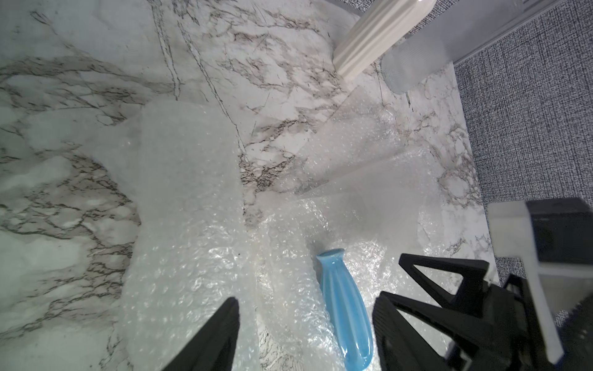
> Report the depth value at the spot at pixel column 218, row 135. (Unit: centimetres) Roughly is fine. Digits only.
18
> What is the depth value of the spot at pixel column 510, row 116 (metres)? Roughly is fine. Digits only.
0.58
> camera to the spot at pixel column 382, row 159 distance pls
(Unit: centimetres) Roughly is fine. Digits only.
39
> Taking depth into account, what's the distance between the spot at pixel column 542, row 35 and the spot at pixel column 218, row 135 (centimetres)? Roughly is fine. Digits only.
82
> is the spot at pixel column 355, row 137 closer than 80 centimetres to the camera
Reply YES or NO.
YES
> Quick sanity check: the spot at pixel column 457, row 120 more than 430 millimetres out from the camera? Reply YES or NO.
YES
